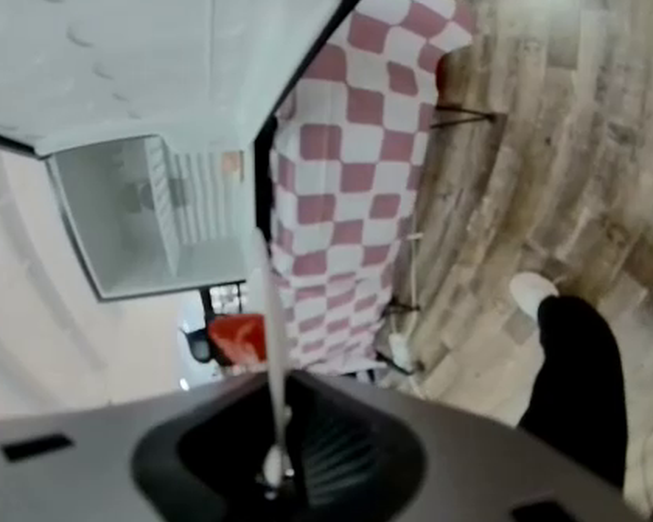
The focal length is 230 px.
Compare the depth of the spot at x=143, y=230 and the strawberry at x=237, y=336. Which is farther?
It's the spot at x=143, y=230.
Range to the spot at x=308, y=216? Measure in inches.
Approximately 18.0 in.
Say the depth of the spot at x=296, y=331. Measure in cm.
About 66.1 cm.
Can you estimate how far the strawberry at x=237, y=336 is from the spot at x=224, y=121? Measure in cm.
About 33.1 cm.
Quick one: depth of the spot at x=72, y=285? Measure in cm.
209.9 cm from the camera.
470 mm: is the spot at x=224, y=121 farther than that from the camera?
no
